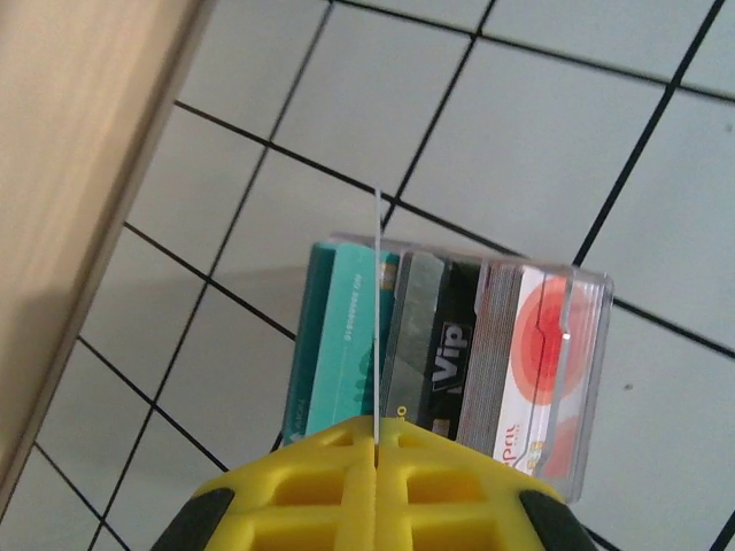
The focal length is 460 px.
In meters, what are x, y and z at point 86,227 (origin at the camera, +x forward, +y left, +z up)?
(0.364, 0.225, 0.041)

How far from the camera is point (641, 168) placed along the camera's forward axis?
20.8 centimetres

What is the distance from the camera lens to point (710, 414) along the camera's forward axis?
7.49 inches

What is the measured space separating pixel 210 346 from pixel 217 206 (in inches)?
3.75

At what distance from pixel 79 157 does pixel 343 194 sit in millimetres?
215

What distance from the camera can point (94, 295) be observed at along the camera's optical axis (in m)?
0.356

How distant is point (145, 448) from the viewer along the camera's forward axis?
0.320 metres

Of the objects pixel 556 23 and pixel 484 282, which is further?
pixel 556 23

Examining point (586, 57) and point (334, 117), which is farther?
point (334, 117)

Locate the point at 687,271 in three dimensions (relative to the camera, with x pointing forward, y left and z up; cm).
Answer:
(19.8, -14.1, 0.3)

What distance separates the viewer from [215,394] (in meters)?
0.298

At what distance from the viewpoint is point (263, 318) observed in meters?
0.288

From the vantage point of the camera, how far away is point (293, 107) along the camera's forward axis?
0.292 metres

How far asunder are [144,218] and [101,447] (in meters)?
0.175

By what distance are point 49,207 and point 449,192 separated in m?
0.295

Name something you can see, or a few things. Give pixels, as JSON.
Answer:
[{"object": "clear box", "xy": [578, 344]}]

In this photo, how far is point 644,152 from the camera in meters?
0.208

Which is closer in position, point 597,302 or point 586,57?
point 597,302
